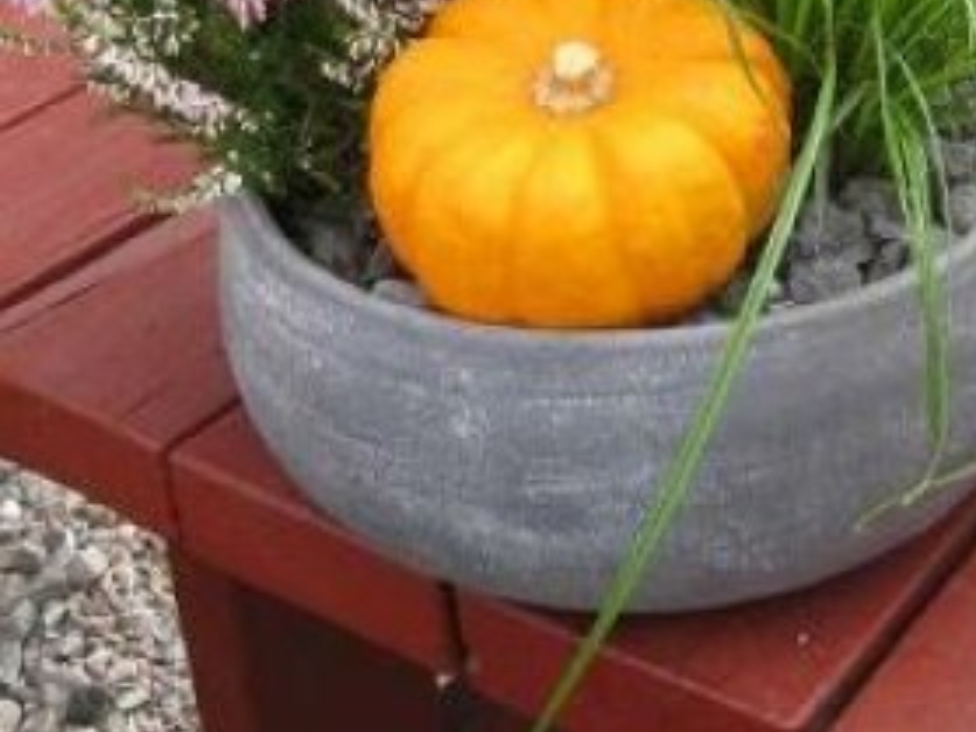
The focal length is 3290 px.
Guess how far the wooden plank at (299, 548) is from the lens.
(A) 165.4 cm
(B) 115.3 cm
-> B
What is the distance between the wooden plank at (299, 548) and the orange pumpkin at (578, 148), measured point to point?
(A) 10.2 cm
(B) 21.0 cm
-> B
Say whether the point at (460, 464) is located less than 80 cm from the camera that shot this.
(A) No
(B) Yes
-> A
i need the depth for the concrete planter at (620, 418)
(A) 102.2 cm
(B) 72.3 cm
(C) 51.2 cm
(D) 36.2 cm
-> A
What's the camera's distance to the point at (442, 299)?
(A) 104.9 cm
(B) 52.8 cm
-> A
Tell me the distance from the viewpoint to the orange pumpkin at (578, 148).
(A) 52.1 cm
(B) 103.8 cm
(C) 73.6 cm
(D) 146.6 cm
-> B
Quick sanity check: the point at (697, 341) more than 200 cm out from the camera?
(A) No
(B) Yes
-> A
